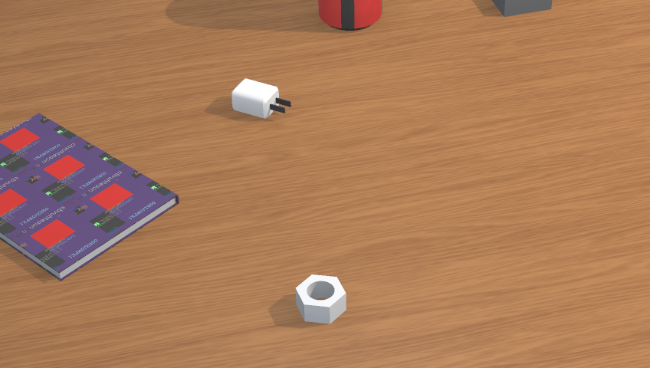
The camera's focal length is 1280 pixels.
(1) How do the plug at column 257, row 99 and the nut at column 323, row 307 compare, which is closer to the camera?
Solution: The plug at column 257, row 99 and the nut at column 323, row 307 differ in depth, and the closer of them is the nut.
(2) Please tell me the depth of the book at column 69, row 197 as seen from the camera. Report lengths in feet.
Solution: The depth of the book at column 69, row 197 is 4.1 ft.
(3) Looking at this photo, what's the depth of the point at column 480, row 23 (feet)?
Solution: The depth at the point at column 480, row 23 is 4.9 ft.
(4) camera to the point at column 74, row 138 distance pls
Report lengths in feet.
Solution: The camera sees the point at column 74, row 138 at a depth of 4.3 ft.
